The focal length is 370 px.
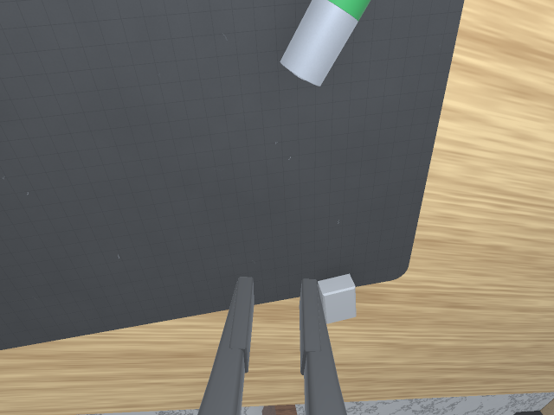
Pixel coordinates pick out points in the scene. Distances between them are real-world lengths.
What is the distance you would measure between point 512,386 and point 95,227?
0.582 metres

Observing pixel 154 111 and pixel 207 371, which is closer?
pixel 154 111

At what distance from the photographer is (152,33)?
192 millimetres

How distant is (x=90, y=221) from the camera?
0.249 metres

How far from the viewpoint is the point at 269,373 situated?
0.393 metres

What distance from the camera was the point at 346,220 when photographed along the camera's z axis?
0.945 ft

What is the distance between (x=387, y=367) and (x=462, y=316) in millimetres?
105

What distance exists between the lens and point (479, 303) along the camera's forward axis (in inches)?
15.35

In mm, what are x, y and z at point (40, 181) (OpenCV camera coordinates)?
(-146, -16, 227)

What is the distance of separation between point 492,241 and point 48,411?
0.457 m

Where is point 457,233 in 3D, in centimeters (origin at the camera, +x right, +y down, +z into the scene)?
(15.8, 2.3, 32.2)

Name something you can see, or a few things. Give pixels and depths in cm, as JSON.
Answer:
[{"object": "battery", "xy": [321, 37], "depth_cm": 18.4}, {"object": "block", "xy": [338, 298], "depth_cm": 31.3}]

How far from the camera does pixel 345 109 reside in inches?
9.26

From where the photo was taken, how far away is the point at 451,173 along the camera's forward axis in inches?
11.13

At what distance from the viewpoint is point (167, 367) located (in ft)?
1.171

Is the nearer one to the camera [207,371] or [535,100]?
[535,100]

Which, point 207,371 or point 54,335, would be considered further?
point 207,371

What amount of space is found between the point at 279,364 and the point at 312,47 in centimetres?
31.8
